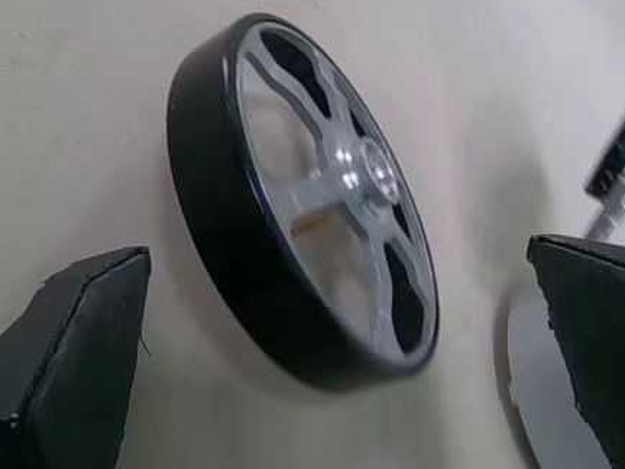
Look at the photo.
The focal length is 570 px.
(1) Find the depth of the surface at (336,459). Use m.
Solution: 0.123 metres
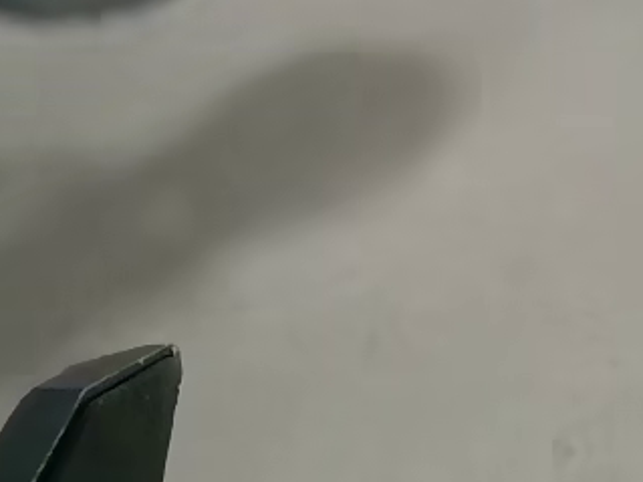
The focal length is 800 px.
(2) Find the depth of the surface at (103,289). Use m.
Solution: 0.261 metres
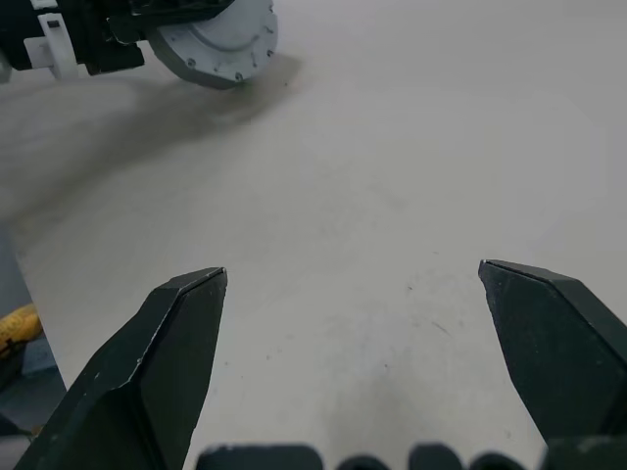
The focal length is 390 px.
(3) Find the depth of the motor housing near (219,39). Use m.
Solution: 0.253 metres
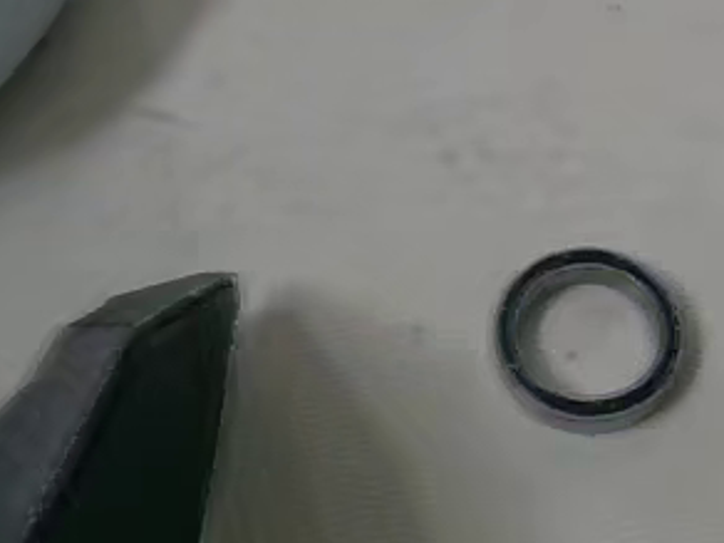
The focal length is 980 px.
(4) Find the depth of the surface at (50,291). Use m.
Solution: 0.124 metres
